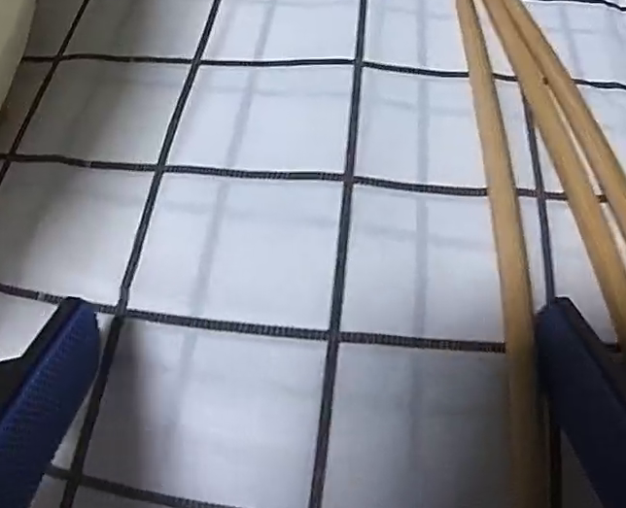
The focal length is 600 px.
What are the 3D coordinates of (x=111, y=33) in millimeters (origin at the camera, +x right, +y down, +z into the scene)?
(-65, -68, 172)

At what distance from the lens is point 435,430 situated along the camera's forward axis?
114 millimetres

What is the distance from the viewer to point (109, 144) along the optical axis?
151mm

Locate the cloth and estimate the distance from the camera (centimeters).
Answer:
(318, 76), 15.9 centimeters

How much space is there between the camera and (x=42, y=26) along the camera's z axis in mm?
176

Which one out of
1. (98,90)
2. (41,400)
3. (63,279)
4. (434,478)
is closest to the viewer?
(41,400)

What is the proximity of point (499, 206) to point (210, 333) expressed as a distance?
7.2cm

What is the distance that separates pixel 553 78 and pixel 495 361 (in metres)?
0.083

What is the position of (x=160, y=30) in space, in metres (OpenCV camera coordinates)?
(-0.048, -0.068, 0.172)

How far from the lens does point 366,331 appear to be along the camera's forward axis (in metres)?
0.124

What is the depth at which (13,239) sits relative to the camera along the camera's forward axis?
0.138m

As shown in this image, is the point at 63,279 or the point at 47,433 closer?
the point at 47,433

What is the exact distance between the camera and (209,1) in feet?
0.580

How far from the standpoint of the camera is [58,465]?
110 mm

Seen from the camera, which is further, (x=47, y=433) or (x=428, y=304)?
(x=428, y=304)

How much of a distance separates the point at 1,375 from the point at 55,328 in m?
0.017

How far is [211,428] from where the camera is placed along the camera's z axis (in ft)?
0.379
